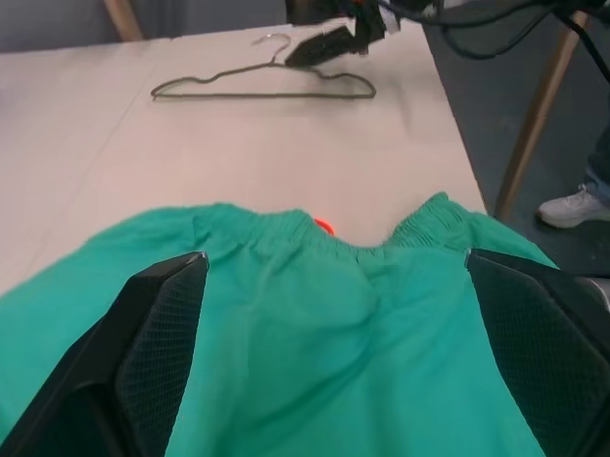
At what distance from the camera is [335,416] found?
0.674ft

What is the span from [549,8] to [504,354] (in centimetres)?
35.4

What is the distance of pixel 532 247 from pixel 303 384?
16.5 centimetres

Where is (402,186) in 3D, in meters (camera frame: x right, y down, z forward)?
(0.085, -0.037, 0.335)

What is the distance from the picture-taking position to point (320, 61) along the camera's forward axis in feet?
1.27

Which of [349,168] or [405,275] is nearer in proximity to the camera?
[405,275]

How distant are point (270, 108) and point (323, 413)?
1.104 ft

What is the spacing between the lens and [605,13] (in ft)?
1.00

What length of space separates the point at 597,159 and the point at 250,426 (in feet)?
3.67

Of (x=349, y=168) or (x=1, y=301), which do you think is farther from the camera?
(x=349, y=168)

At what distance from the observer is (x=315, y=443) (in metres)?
0.20

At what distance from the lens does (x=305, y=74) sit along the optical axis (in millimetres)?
479

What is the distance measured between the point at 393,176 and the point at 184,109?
0.27 m

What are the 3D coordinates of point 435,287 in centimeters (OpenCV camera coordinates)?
(7.9, 3.6, 23.4)

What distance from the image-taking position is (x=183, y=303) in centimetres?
8.6

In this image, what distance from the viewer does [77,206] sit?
0.36m

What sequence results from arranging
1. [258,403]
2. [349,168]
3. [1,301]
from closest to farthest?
[258,403] < [1,301] < [349,168]

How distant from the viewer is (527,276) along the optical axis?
0.08 m

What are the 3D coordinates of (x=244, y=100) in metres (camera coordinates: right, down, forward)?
(-0.072, -0.152, 0.457)

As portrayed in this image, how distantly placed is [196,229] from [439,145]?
9.32 inches

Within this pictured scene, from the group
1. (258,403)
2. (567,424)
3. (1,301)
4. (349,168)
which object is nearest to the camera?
(567,424)

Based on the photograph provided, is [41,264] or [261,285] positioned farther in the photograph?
[41,264]

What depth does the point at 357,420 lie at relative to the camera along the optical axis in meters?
0.20
